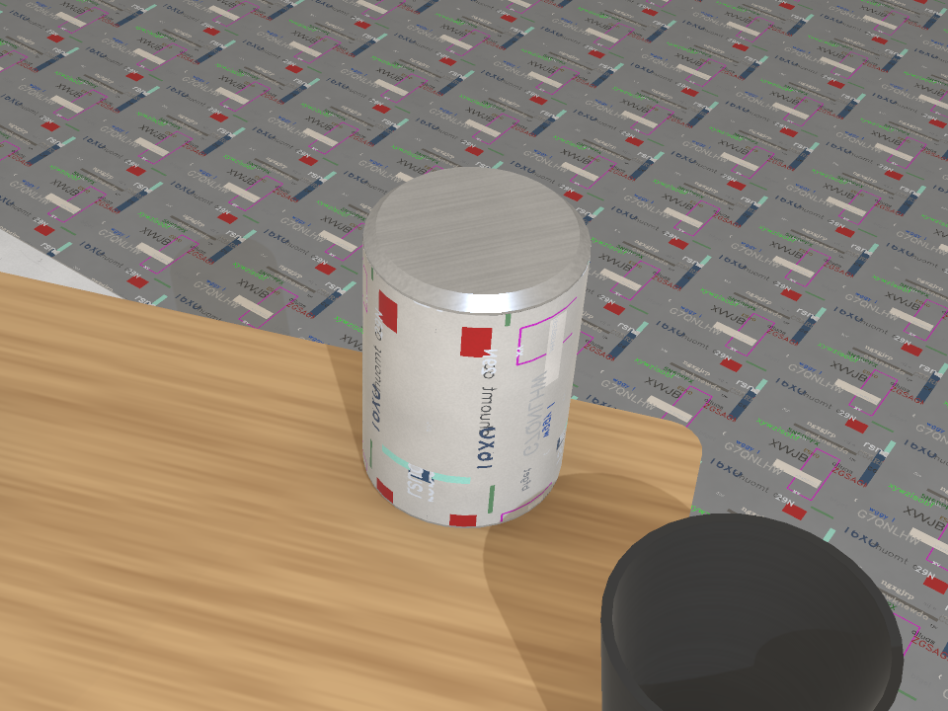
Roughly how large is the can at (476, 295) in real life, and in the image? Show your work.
Physical span: about 12.6 cm
Endpoints: (476, 167), (476, 526)
Apparent span = 526 - 167 = 359 px
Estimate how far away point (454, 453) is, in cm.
49.1
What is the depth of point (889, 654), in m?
0.377
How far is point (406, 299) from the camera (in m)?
0.454
